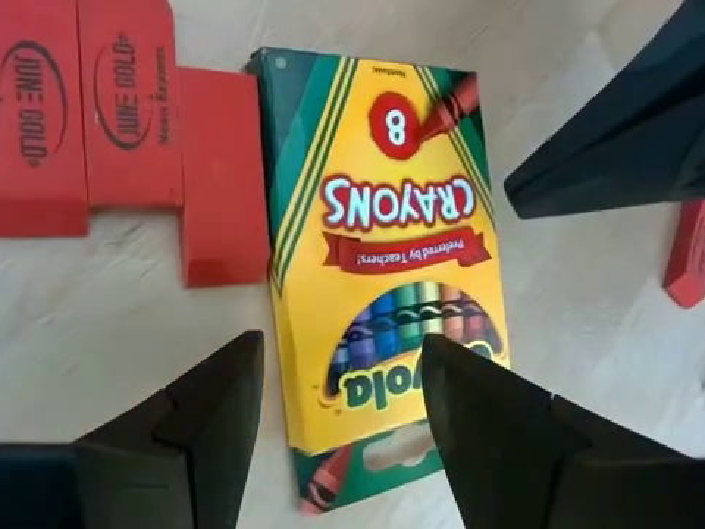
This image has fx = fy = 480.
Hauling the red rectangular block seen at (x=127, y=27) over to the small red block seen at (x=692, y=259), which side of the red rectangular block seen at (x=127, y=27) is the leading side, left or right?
right
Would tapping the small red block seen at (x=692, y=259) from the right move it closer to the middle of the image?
yes
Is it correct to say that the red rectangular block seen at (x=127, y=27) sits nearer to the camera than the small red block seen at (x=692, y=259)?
yes
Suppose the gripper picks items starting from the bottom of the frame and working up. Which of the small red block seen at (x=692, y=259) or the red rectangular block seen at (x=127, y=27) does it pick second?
the red rectangular block
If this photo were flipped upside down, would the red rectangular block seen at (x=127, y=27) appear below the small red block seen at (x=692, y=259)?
yes
